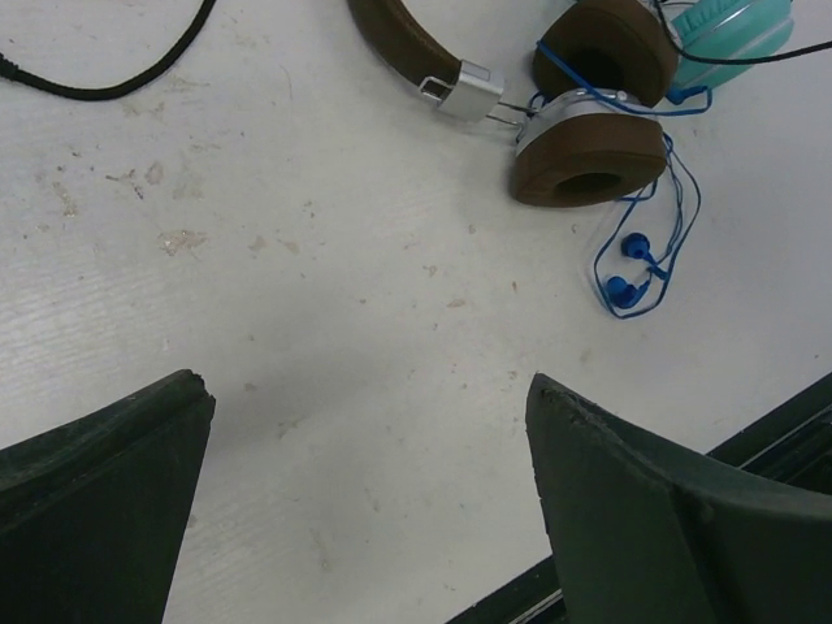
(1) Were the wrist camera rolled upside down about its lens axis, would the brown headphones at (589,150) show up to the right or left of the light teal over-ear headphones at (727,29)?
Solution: right
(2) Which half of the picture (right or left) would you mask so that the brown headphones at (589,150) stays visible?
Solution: left
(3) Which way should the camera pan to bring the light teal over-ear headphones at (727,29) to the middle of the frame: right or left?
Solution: right
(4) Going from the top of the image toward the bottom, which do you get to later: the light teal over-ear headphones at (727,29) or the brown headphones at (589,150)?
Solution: the brown headphones
